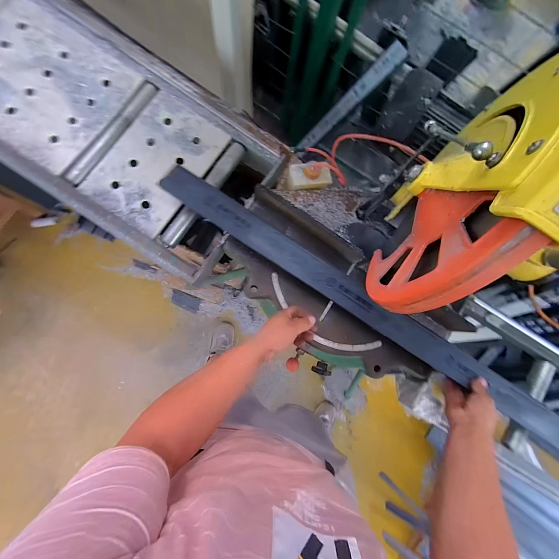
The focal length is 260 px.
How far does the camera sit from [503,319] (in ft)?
2.016

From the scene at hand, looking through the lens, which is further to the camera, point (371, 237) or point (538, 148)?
point (371, 237)

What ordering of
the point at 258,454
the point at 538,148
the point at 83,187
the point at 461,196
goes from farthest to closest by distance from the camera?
the point at 83,187
the point at 258,454
the point at 461,196
the point at 538,148

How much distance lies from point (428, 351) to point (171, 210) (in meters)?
0.653

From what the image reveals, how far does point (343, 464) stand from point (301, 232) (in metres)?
0.557

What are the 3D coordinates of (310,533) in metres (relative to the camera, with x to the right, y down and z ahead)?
(0.030, 0.254, 0.258)

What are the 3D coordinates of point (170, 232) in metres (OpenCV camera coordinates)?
(-0.250, -0.106, 0.590)

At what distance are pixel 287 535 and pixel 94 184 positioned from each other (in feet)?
2.316

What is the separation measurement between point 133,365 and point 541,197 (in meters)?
1.547

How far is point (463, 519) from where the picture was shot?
1.159 ft

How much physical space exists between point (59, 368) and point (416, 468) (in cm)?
169.0

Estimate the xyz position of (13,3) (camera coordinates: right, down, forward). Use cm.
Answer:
(-62.1, -64.5, 60.3)

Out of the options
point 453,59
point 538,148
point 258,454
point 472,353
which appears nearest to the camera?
point 538,148

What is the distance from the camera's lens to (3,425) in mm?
1209

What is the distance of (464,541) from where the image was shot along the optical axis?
0.332 metres

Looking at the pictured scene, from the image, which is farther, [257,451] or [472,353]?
[472,353]

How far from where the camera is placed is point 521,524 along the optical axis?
1337mm

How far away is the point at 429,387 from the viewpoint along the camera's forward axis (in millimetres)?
594

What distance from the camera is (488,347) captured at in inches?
47.14

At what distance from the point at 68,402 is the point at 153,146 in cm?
133.1

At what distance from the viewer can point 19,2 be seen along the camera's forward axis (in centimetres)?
60.6

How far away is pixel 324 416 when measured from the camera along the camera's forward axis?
1.231 metres

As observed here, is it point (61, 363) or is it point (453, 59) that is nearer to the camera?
point (453, 59)
